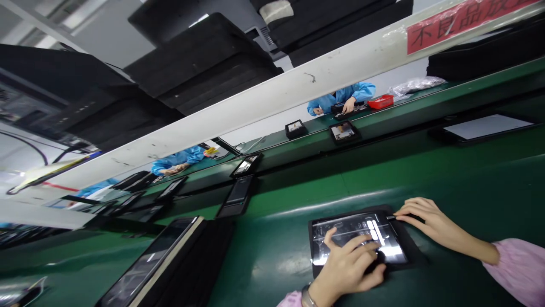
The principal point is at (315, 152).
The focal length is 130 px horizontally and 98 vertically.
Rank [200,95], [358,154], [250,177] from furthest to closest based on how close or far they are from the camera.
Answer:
[250,177]
[358,154]
[200,95]

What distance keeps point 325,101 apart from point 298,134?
0.466 m

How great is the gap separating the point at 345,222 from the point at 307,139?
0.666 metres

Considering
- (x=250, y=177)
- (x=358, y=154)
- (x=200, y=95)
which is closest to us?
(x=200, y=95)

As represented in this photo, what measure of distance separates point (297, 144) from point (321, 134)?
180mm

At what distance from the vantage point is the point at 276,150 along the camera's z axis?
93.7cm

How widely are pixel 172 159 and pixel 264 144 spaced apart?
128.8 cm

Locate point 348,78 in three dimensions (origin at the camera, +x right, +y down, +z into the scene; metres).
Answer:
(0.042, -0.123, 0.167)

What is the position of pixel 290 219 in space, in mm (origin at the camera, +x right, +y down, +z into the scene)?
(-86, 307, 461)

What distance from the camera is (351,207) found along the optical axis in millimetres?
415

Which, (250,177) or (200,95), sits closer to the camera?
(200,95)

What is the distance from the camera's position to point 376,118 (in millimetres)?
769

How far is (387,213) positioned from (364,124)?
604mm

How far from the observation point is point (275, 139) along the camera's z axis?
1095 millimetres

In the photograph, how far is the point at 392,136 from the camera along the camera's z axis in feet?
1.950

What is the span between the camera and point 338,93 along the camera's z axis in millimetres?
1084

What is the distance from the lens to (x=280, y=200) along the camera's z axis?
1.799 feet

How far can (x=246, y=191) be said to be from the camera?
26.25 inches

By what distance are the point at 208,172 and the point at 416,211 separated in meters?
1.493

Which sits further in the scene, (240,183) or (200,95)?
(240,183)

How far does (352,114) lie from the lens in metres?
0.926

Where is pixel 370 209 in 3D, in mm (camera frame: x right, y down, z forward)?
(158, 212, 374)
